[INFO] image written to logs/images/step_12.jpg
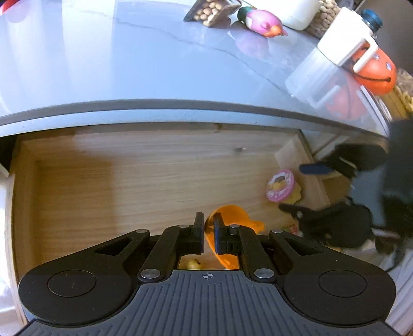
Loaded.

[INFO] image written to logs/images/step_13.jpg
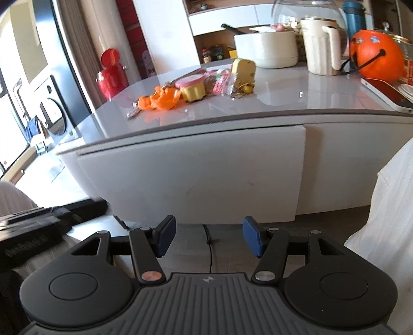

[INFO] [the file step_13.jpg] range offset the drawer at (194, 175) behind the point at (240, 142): 61 millimeters.
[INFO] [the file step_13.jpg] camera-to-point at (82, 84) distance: 1457 millimeters.
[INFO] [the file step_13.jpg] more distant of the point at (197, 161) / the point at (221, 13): The point at (221, 13).
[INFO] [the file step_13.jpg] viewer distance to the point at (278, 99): 275 millimeters.
